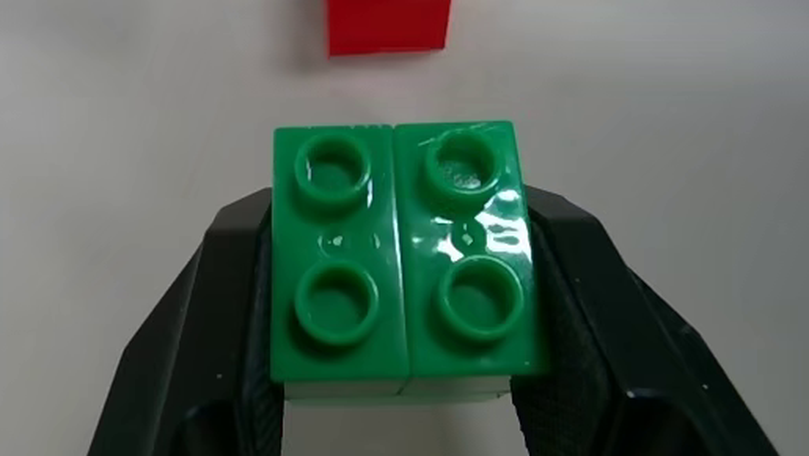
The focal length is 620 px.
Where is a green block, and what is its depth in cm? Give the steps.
Pixel: (338, 329)
Edges: (272, 264), (397, 261)
Apparent size = √((397 - 272)² + (264 - 261)²) = 125 px
Actual size ≈ 1.5 cm
Depth = focal length × actual size / apparent size = 620 × 1.5 / 125 = 7.4 cm
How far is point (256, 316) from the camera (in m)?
0.067
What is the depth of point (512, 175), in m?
0.081
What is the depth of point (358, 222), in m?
0.078
